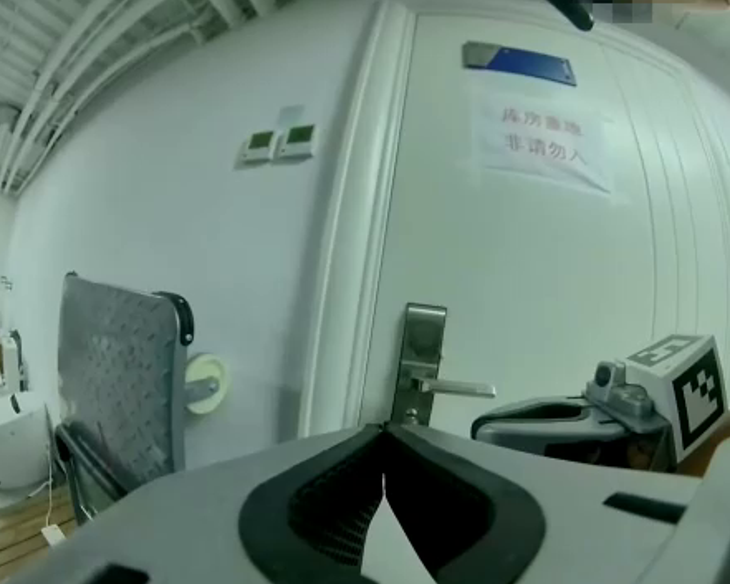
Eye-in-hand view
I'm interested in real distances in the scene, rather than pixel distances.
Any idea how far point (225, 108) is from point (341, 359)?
80.6 centimeters.
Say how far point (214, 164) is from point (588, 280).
91.6 centimeters.
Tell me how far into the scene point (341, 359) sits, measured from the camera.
44.7 centimeters.
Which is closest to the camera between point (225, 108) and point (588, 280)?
Point (588, 280).
